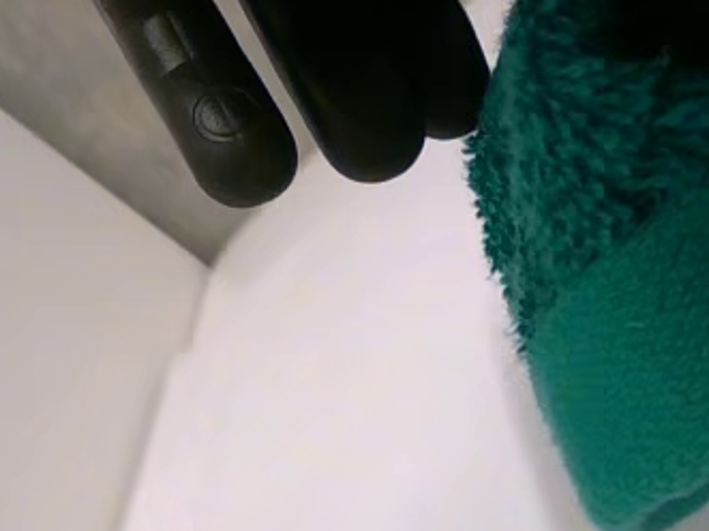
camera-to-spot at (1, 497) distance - 42 cm.
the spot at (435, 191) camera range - 42 cm.
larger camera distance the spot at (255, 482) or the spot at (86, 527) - The spot at (86, 527).
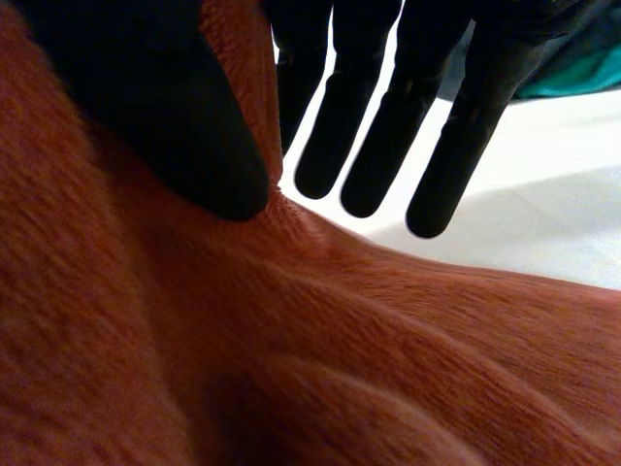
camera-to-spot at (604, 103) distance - 35 cm.
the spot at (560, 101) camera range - 38 cm.
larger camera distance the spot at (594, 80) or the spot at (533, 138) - The spot at (594, 80).
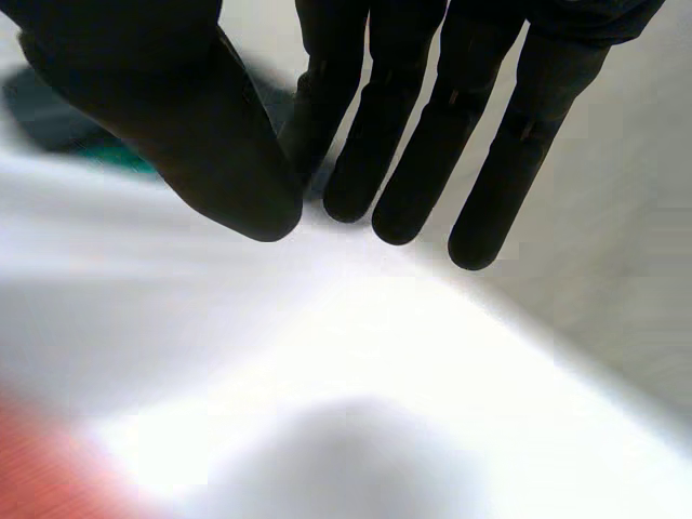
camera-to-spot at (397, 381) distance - 30 cm.
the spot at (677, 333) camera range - 40 cm.
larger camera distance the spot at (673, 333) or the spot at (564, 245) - The spot at (564, 245).
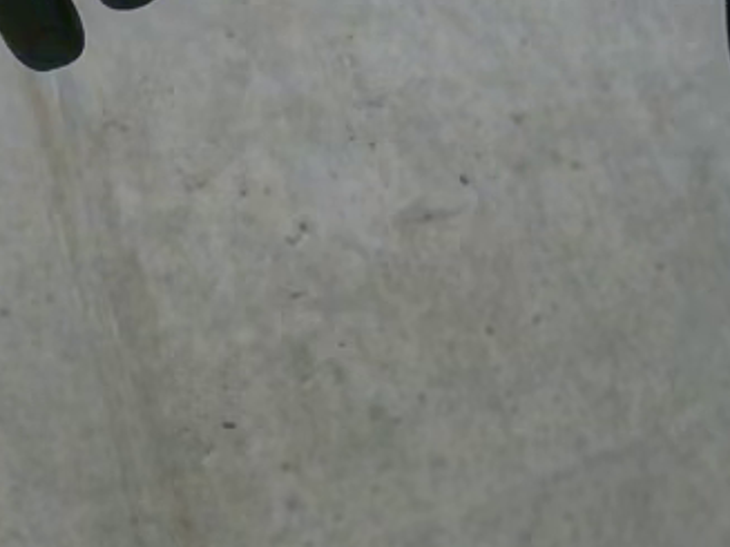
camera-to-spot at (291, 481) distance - 70 cm.
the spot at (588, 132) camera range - 96 cm.
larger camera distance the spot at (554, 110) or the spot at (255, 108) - The spot at (554, 110).
